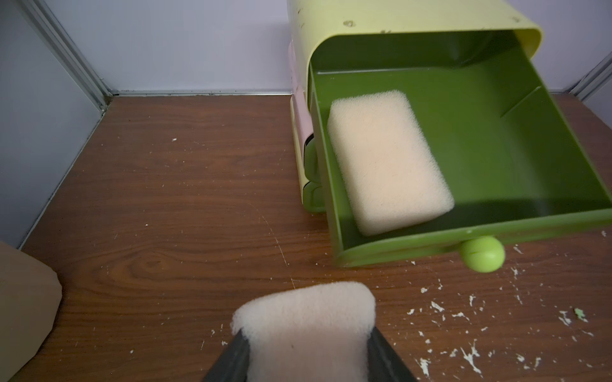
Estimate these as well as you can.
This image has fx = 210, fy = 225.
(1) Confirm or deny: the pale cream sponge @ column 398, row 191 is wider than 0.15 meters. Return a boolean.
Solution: false
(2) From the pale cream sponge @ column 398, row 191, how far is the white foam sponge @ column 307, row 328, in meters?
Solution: 0.113 meters
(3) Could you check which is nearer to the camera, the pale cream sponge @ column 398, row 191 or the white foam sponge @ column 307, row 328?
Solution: the white foam sponge
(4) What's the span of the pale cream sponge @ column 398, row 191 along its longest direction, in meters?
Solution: 0.108 meters
